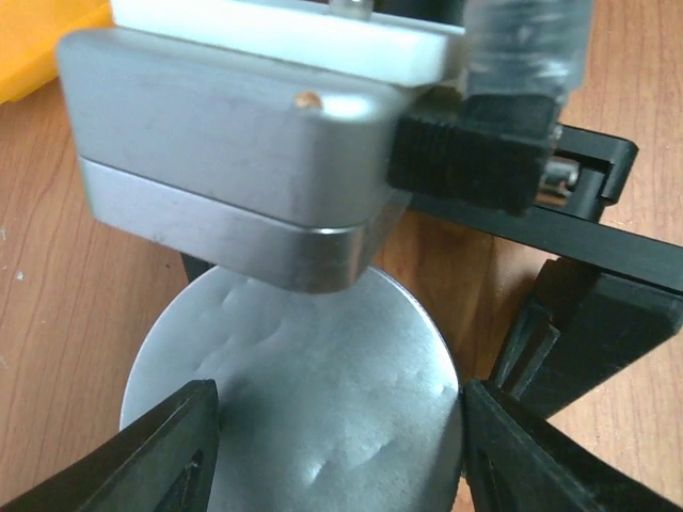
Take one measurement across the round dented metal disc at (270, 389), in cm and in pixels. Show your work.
True size ≈ 8.1 cm
Edges: (126, 389), (458, 389)
Apparent size = 458 - 126 = 332 px
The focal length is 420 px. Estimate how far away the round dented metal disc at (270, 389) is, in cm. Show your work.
Distance = focal length × true size / apparent size = 420 × 8.1 / 332 = 10.2 cm
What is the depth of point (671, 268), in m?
0.08
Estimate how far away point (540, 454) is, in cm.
6.1
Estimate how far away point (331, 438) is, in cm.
9.3
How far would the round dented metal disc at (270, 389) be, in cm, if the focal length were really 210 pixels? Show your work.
Distance = focal length × true size / apparent size = 210 × 8.1 / 332 = 5.1 cm
